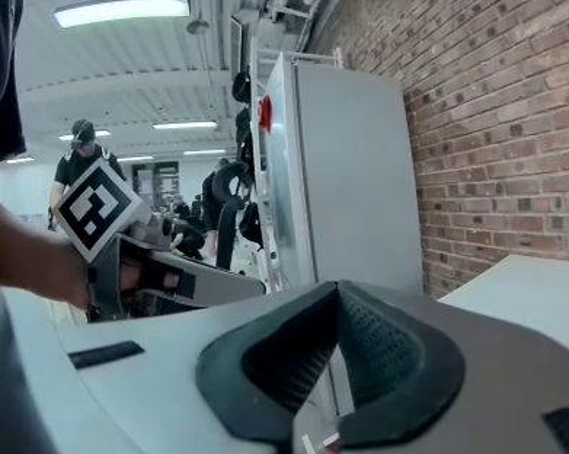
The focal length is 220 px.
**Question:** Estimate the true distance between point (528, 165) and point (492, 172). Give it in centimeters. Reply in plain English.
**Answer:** The estimated distance from point (492, 172) to point (528, 165) is 13.1 cm.

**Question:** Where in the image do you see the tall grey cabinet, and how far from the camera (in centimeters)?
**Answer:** (342, 184), 73.7 cm

